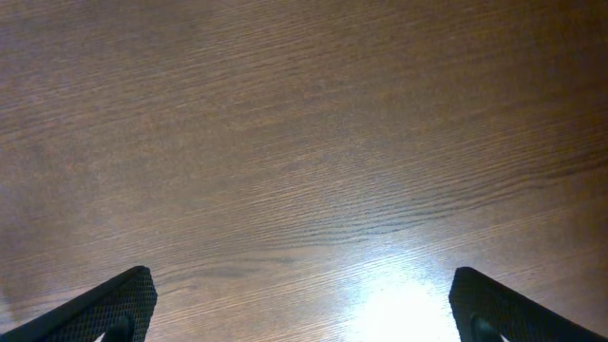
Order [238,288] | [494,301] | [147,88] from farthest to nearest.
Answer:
[238,288] → [147,88] → [494,301]

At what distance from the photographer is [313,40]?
284 millimetres

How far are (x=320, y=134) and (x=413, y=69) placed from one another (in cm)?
10.9

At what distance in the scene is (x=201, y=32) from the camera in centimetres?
27.6

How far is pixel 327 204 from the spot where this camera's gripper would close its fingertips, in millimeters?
205

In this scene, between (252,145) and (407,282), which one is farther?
(407,282)

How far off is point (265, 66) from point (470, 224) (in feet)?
0.84

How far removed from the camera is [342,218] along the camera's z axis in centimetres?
30.1

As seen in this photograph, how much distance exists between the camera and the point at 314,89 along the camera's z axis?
0.29 m

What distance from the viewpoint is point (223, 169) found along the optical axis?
288 millimetres

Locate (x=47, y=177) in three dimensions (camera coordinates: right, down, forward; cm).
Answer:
(-23.1, 0.7, 27.7)

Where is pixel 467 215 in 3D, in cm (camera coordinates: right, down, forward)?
(16.9, 4.6, 31.1)

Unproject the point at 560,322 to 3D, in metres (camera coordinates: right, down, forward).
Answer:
(0.052, 0.031, 0.061)

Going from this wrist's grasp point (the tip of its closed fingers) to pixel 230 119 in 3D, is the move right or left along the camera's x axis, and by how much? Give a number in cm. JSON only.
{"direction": "left", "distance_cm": 6.5}

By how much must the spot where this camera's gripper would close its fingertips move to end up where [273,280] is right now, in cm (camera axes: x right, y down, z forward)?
(-2.7, 7.4, 20.6)

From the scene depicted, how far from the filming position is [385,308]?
0.31 meters

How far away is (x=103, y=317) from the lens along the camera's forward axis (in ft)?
0.23

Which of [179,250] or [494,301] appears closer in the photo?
[494,301]

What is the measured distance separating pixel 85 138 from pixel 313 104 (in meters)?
0.21

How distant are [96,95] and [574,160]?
0.47 m

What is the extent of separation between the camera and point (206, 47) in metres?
0.28

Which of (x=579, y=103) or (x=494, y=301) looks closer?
(x=494, y=301)

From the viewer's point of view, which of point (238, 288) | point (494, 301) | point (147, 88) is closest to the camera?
point (494, 301)

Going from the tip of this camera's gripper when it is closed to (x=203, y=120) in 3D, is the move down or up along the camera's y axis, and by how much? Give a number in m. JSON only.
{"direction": "up", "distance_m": 0.080}

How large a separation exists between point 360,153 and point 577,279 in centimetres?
27.4

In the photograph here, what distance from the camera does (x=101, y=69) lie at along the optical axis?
0.27 m

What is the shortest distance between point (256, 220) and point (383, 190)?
4.99 inches
